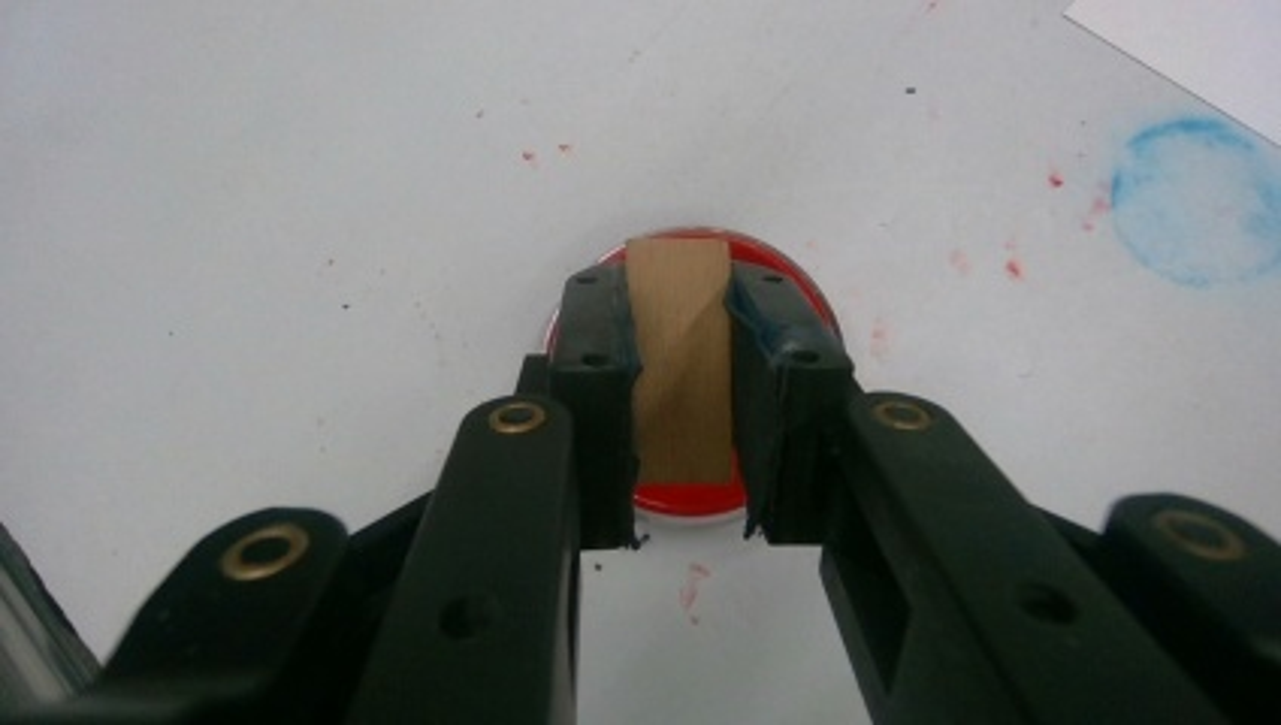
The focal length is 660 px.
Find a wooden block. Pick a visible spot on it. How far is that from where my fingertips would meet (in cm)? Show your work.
Where the fingertips would meet: pixel (669, 334), depth ≈ 10.8 cm
Wooden block: pixel (678, 267), depth ≈ 10.5 cm
Ahead = object depth − fingertip depth = 10.5 − 10.8 = -0.3 cm
Right of the fingertips ≈ 0.1 cm
Down from the fingertips ≈ -1.1 cm
Straight-line distance = √(ahead² + right² + down²) = √((-0.3)² + 0.1² + (-1.1)²) = 1.1 cm
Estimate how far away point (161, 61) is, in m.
0.235
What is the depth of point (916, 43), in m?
0.199
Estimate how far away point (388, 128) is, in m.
0.216
